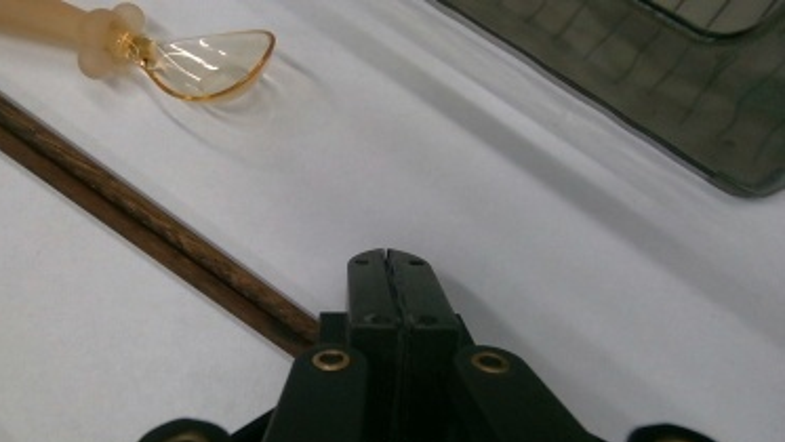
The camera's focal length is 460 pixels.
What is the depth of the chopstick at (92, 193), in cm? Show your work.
Actual size: about 1.2 cm
Opposite edges: (83, 206), (109, 170)
Apparent size = sqrt((109 - 83)^2 + (206 - 170)^2) = 44 px
Distance = focal length * actual size / apparent size = 460 * 1.2 / 44 = 12.5 cm
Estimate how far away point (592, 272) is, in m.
0.113
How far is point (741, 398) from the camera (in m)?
0.101
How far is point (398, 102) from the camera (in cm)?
13.1
